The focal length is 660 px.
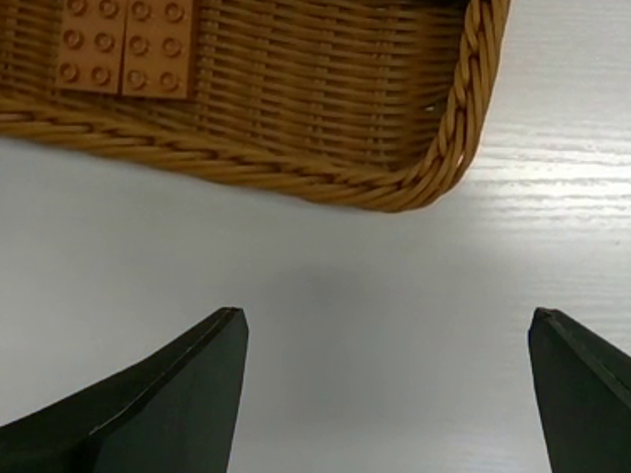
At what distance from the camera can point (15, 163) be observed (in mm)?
354

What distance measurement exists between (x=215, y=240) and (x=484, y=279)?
0.13 meters

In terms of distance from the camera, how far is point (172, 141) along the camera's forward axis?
27.6 cm

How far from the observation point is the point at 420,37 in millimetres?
305

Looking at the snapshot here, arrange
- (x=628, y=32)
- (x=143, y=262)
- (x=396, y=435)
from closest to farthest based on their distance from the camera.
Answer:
1. (x=628, y=32)
2. (x=396, y=435)
3. (x=143, y=262)

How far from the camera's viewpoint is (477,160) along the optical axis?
306mm

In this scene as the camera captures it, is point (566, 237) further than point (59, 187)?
No

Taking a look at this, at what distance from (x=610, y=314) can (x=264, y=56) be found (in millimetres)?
205

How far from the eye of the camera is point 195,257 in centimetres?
33.7

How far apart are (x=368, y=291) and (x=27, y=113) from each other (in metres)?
0.17

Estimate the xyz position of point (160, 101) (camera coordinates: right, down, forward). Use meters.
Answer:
(-0.075, -0.066, 0.332)

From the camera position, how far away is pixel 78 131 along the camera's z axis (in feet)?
0.93

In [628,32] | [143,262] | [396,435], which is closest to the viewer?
[628,32]

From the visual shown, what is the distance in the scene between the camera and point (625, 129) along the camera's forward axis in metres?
0.29

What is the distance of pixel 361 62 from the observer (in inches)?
12.26

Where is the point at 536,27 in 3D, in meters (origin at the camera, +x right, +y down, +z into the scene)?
(0.103, -0.098, 0.297)

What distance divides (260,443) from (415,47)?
0.681ft

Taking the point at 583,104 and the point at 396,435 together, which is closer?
the point at 583,104

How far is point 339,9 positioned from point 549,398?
0.769 feet

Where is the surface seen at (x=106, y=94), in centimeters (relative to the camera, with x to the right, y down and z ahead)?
(-10.1, -7.0, 33.7)

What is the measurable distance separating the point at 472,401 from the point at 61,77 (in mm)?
250

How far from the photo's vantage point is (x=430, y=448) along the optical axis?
31.8cm
